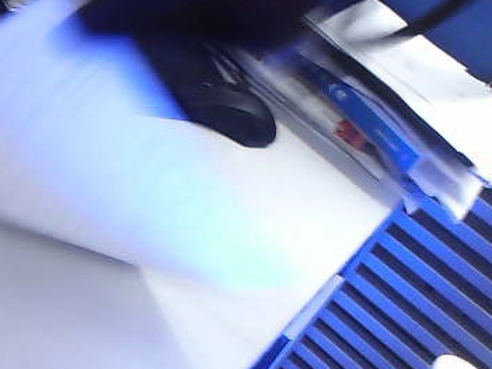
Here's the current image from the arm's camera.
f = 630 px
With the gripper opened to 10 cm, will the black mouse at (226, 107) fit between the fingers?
Yes.
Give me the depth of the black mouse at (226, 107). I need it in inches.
24.8 in.
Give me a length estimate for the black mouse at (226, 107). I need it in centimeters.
10.9 cm.
